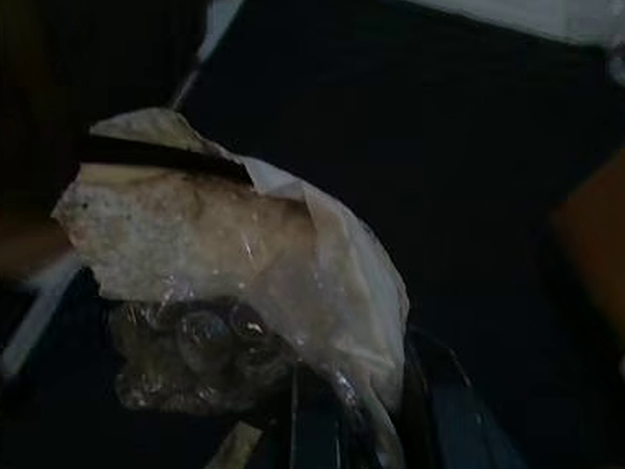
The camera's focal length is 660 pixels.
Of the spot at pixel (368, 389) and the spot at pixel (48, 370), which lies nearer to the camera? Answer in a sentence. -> Of the spot at pixel (48, 370) and the spot at pixel (368, 389), the one nearer the lens is the spot at pixel (368, 389).
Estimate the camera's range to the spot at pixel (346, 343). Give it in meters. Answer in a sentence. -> Judging by eye, the spot at pixel (346, 343) is 0.092 metres from the camera.
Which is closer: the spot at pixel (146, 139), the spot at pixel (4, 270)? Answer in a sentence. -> Looking at the spot at pixel (146, 139) and the spot at pixel (4, 270), what sits nearer the lens is the spot at pixel (146, 139).
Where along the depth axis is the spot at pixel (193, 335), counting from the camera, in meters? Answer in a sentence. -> The spot at pixel (193, 335) has a depth from the camera of 0.105 metres.
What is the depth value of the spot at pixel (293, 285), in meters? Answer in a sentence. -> In camera coordinates, the spot at pixel (293, 285) has a depth of 0.099 metres.
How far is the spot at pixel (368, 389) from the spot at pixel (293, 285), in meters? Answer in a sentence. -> The 3D distance between the spot at pixel (368, 389) and the spot at pixel (293, 285) comes to 0.020 metres.
